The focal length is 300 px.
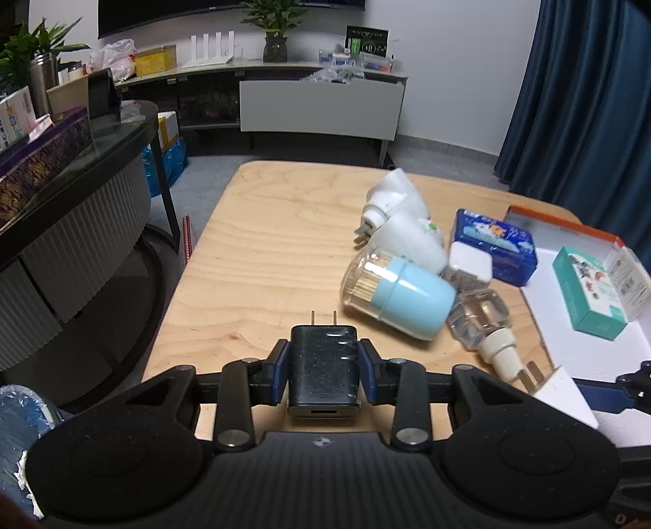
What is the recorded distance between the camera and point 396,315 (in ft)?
0.618

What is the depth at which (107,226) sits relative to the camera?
0.377m

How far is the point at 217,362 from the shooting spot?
0.592ft

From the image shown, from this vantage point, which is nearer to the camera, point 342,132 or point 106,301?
point 106,301

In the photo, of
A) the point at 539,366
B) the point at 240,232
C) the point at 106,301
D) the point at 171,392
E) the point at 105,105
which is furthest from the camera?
the point at 106,301

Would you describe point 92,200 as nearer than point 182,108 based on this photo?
Yes

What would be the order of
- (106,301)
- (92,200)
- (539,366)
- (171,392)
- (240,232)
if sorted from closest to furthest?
(171,392) < (539,366) < (240,232) < (92,200) < (106,301)

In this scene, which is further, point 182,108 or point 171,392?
point 182,108

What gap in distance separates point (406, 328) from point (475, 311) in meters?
0.061

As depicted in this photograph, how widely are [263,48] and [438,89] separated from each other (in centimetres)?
89.7

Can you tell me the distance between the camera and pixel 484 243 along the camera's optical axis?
0.245 metres

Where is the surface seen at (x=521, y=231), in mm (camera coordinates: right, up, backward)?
(202, 48, -264)

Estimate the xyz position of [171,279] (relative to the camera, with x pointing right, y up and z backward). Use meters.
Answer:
(-0.391, -0.004, -0.710)

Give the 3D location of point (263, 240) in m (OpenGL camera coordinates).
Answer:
(-0.056, 0.034, -0.269)

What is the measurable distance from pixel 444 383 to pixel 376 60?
4.451ft

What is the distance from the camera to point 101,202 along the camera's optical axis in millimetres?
354

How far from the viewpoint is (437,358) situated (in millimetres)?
196

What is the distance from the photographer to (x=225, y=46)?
1062 mm

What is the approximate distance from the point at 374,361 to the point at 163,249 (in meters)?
0.841

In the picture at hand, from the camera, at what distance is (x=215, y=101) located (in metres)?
1.062

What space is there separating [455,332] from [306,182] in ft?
0.804

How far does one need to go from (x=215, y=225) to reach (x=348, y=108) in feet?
2.998

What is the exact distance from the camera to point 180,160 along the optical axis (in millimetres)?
1093
